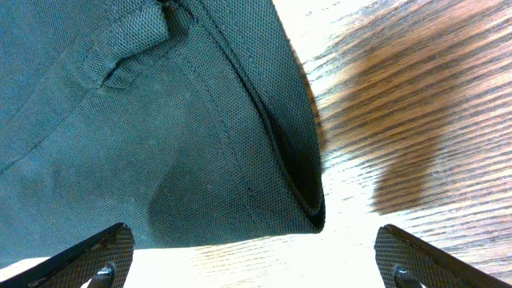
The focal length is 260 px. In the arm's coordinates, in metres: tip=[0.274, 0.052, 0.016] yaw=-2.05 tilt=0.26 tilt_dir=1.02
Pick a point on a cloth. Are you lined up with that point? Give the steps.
Cloth: at (158, 132)
Going straight down, the gripper lands at: (261, 215)
Error right in the image ≈ -0.051 m
Error up in the image ≈ 0.028 m
Image right, in the arm's axes = (cos(yaw), sin(yaw)) = (cos(-2.05), sin(-2.05)) = (-0.461, -0.887)
Image up, in the arm's axes = (-sin(yaw), cos(yaw)) = (0.887, -0.461)
Move = error right × image right + error up × image up = -0.051 × (-0.461, -0.887) + 0.028 × (0.887, -0.461) = (0.048, 0.032) m
New position = tip + move = (0.274, 0.052) + (0.048, 0.032) = (0.322, 0.084) m
Length of the move = √(0.048² + 0.032²) = 0.058 m
Lined up (within 0.02 m)? 0.058 ≥ 0.02, so no
